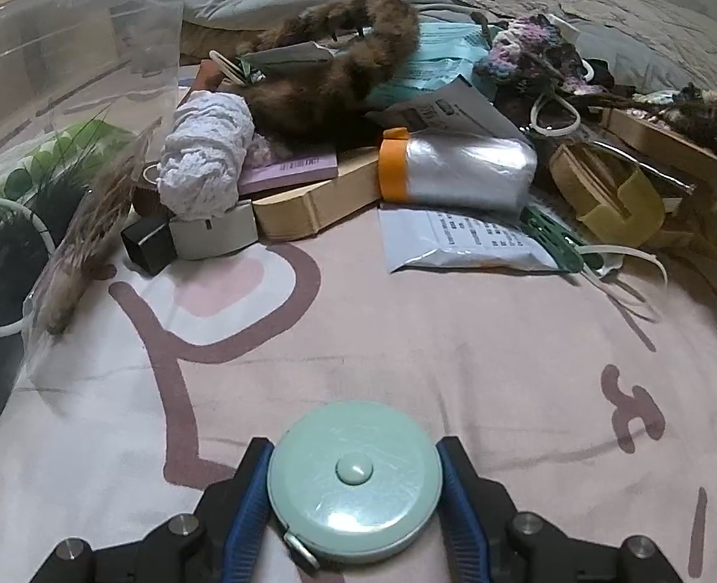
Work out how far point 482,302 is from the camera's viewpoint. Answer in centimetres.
16.7
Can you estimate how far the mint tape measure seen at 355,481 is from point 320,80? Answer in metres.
0.197
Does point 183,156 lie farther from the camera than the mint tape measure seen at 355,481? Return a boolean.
True
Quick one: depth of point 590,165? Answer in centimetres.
18.9
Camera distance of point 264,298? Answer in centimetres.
17.3
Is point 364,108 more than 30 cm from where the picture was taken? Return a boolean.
False
